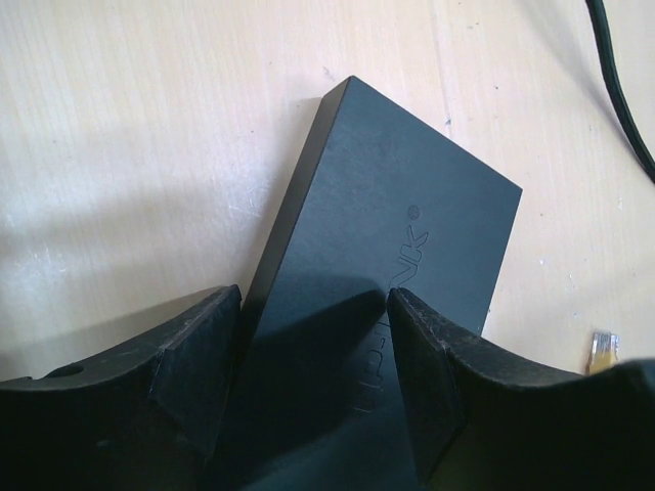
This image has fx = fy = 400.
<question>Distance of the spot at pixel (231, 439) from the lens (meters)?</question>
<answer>The spot at pixel (231, 439) sits about 0.124 m away.</answer>
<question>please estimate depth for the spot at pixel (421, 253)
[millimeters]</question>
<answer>The spot at pixel (421, 253) sits about 155 mm away.</answer>
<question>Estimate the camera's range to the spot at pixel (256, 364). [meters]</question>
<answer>0.126 m, roughly.</answer>
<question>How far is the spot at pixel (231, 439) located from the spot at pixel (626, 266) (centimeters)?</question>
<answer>I get 27.3 cm.</answer>
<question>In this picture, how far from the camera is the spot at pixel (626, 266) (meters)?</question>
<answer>Approximately 0.265 m.</answer>
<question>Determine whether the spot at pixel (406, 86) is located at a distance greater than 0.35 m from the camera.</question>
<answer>no</answer>
